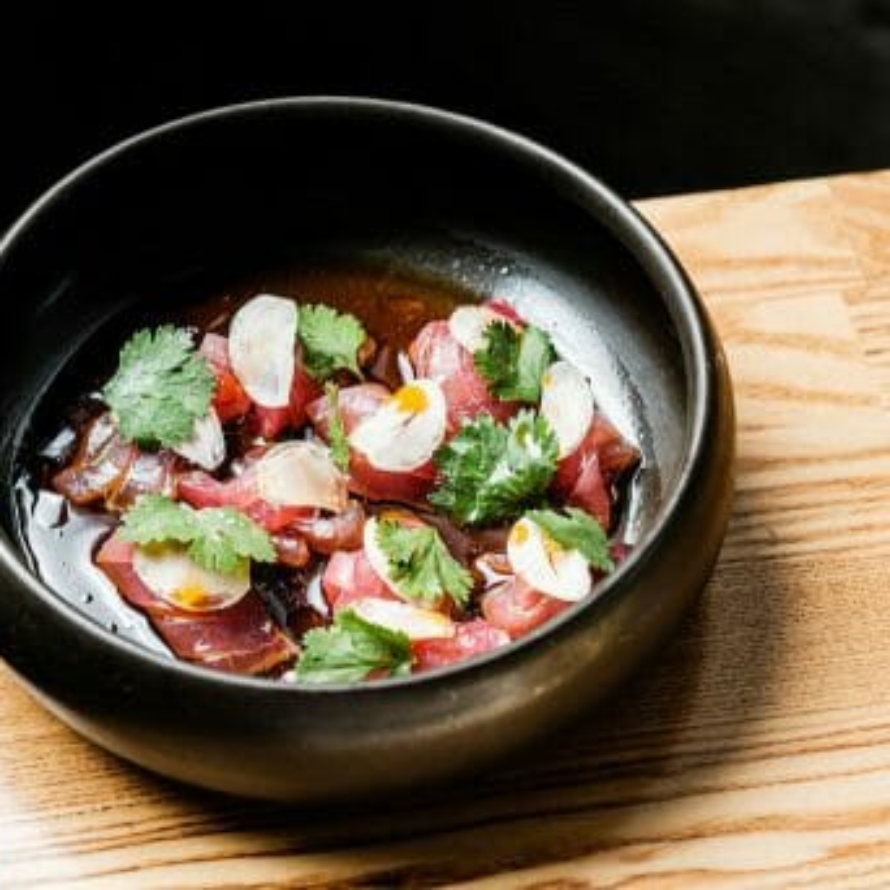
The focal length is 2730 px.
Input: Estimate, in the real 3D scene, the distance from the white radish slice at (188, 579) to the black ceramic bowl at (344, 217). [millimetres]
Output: about 124 millimetres
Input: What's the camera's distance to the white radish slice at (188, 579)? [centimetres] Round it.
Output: about 59 centimetres
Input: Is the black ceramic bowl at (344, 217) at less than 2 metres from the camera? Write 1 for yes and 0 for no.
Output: 1
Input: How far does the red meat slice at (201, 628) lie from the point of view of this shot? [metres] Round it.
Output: about 0.59 metres
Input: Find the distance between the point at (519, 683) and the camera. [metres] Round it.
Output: about 0.55 metres
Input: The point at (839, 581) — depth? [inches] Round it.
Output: about 25 inches
